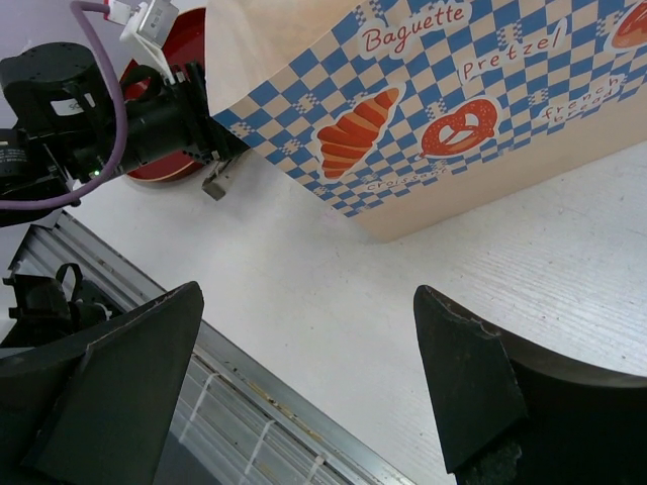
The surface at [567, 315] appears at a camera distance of 33.9 cm.
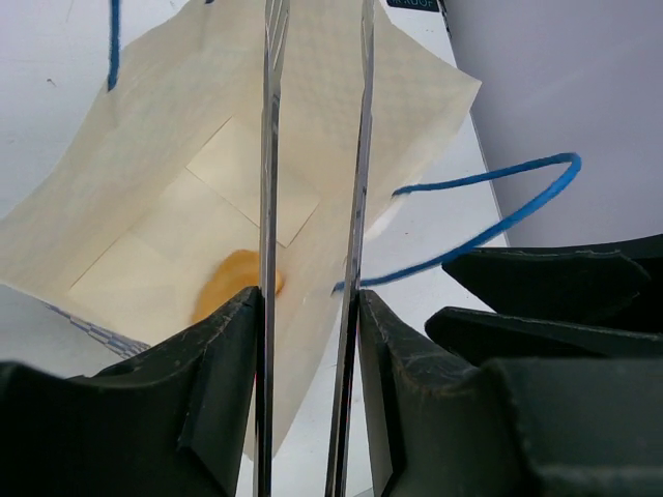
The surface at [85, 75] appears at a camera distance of 43.4 cm.
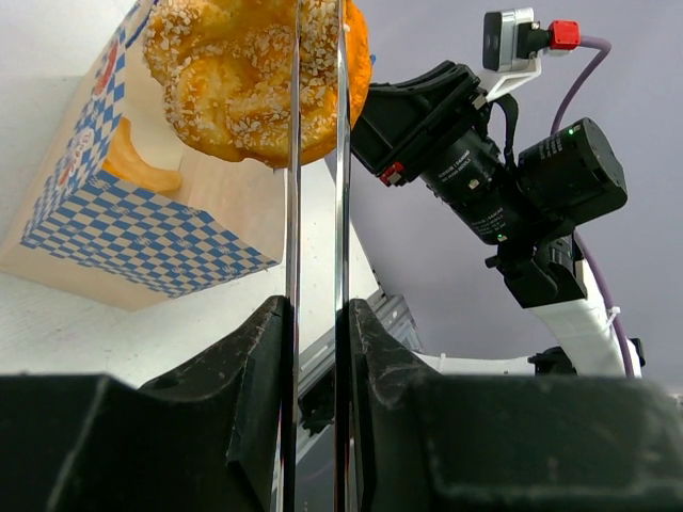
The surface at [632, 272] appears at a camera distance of 67.1 cm.
